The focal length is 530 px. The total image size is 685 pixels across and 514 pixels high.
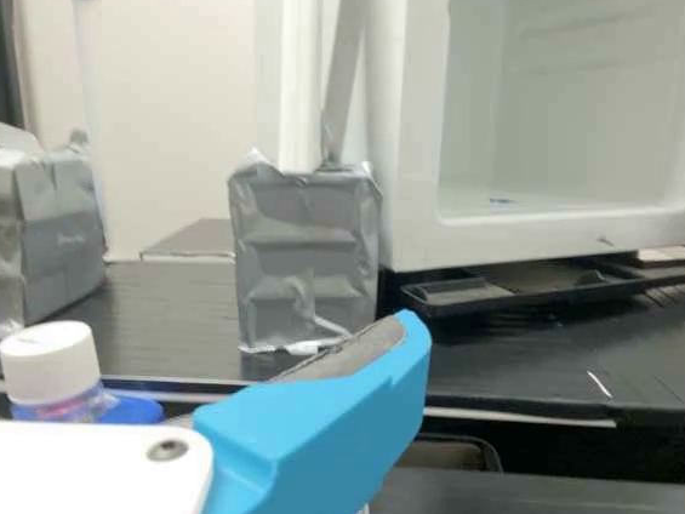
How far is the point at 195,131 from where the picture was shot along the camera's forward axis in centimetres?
110.1

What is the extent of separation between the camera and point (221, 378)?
30.2cm

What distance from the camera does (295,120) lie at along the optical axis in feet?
1.010

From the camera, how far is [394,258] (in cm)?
36.0

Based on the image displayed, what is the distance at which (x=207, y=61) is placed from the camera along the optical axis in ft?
3.512

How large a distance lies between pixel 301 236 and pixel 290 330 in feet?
0.200

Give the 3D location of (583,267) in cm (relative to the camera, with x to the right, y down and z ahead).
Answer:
(20.8, 0.9, 45.9)

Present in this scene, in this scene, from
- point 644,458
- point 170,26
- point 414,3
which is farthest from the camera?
point 170,26

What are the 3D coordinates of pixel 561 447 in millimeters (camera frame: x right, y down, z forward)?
(118, 103, 288)

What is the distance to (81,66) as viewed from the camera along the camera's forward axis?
325mm

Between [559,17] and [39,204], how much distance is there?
0.551 metres

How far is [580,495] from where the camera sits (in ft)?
0.659

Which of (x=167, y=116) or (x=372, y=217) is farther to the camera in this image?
(x=167, y=116)

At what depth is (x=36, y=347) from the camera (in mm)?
241

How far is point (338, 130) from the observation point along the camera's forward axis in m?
0.423

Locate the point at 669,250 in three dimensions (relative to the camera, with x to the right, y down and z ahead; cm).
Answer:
(30.3, -0.6, 49.7)

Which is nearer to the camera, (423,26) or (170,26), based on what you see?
(423,26)

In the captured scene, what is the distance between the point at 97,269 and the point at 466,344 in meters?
0.312

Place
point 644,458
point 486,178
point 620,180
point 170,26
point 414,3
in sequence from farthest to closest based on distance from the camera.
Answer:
1. point 170,26
2. point 486,178
3. point 620,180
4. point 414,3
5. point 644,458

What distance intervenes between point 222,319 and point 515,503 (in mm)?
253

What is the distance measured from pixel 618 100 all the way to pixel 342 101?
0.299 m

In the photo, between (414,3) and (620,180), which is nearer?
(414,3)

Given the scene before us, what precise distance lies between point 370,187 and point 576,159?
36.0 cm
